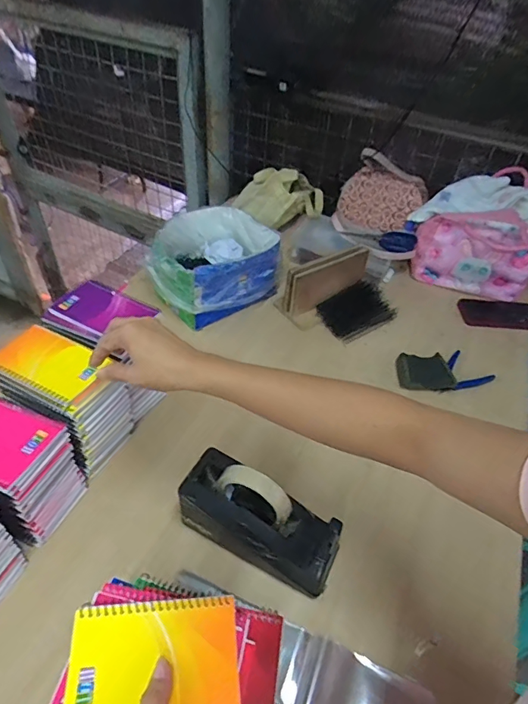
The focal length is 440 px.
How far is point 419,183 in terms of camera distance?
45.14 inches

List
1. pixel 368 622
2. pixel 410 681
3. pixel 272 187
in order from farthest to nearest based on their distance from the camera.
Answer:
1. pixel 272 187
2. pixel 368 622
3. pixel 410 681

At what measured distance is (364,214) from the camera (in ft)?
3.914

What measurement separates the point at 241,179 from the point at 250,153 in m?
0.077

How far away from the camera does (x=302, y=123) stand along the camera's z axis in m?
1.198

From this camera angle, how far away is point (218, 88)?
1.183m

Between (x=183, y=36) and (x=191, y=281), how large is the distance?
698mm

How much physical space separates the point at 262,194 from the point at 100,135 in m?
0.794

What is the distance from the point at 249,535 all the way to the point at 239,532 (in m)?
0.012

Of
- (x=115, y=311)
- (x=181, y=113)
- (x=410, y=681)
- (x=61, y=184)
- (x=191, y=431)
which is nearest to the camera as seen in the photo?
(x=410, y=681)

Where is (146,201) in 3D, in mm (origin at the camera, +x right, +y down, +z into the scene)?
(-425, -543, 1603)

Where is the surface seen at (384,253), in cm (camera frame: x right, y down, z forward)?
(29.3, -23.9, 108.0)

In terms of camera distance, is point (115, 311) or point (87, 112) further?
point (87, 112)

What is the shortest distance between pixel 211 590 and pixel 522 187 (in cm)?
110.6

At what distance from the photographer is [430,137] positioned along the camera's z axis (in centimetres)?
110.2

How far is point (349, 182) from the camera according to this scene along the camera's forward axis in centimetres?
115.5

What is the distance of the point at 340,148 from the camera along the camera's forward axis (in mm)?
1167

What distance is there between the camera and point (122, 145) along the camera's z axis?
4.965ft

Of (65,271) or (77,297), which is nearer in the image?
(77,297)

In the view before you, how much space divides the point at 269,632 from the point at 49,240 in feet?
7.486

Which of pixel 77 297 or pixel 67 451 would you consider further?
pixel 77 297

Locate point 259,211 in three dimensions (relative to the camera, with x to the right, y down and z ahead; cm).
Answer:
(-1.0, -35.9, 113.6)

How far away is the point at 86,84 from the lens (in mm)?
1426
